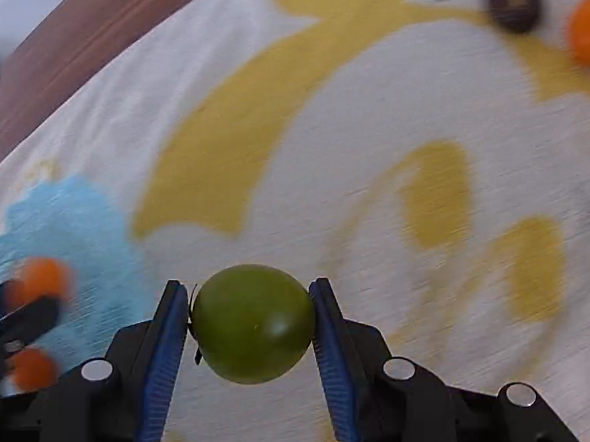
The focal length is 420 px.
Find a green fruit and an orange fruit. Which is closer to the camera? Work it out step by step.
Green fruit: at (253, 317), depth ≈ 10.2 cm
Orange fruit: at (589, 38), depth ≈ 14.6 cm
Compare the depths: 10.2 < 14.6
Answer: green fruit
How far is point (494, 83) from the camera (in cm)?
19.2
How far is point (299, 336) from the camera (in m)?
0.10
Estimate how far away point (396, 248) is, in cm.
18.6
